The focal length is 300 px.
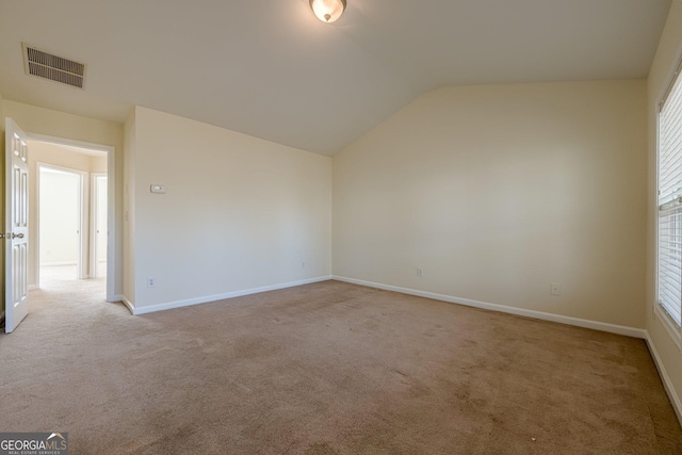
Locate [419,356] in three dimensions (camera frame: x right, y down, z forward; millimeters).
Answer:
(655, 1079, 2490)

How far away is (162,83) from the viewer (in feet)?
10.6

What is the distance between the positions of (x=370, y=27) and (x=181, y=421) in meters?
3.43

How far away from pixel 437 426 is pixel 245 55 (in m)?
3.52

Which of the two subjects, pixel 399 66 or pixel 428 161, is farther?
pixel 428 161

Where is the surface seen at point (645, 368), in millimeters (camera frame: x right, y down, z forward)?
(2373, 1097, 2322)

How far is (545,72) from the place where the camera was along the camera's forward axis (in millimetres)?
3199

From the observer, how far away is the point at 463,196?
4137mm

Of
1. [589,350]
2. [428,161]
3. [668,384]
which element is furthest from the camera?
[428,161]

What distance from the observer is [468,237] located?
409 cm

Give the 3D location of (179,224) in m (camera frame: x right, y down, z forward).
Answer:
(-2.12, -0.04, 3.91)

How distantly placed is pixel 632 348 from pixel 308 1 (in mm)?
4226

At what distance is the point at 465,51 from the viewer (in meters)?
3.05

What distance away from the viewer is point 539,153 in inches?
139

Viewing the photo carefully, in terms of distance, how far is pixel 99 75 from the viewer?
296 centimetres

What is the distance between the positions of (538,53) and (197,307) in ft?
15.6

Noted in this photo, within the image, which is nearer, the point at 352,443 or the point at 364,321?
the point at 352,443

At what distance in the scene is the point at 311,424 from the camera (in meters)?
1.64

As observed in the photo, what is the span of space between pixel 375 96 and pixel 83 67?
330 centimetres

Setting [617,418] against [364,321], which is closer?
[617,418]

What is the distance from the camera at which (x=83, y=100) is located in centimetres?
341

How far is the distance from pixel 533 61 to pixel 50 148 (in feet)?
24.8

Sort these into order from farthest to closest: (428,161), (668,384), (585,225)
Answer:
(428,161)
(585,225)
(668,384)
